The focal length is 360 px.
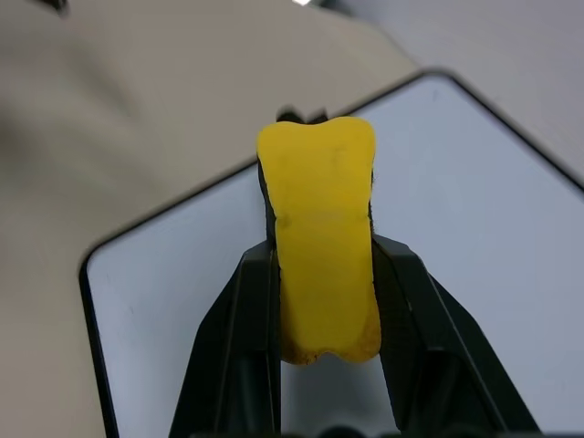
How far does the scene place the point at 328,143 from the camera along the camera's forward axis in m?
0.101

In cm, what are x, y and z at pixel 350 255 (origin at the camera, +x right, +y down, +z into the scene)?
(1.6, 0.9, 8.9)

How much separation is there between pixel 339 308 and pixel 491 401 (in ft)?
0.119

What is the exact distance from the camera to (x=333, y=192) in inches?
3.73

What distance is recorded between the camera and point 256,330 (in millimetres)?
64

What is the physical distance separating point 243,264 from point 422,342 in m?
0.042

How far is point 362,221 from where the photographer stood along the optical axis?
93 millimetres

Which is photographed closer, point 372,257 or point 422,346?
point 422,346

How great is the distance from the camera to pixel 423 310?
67 mm

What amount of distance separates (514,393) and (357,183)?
0.187 ft

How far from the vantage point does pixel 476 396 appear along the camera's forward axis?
0.187 ft

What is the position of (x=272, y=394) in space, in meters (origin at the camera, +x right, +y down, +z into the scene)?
(-0.003, 0.033, 0.067)

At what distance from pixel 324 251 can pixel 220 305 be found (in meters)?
0.029

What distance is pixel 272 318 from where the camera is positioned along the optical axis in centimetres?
6.8

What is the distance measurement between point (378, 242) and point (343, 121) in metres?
0.037

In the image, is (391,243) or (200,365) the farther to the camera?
(391,243)

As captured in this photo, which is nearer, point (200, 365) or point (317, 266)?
point (200, 365)

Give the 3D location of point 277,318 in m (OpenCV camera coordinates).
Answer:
(-0.002, 0.021, 0.076)

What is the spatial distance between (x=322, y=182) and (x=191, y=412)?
2.41 inches

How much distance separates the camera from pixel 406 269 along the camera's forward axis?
78 millimetres

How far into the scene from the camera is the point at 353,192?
96mm
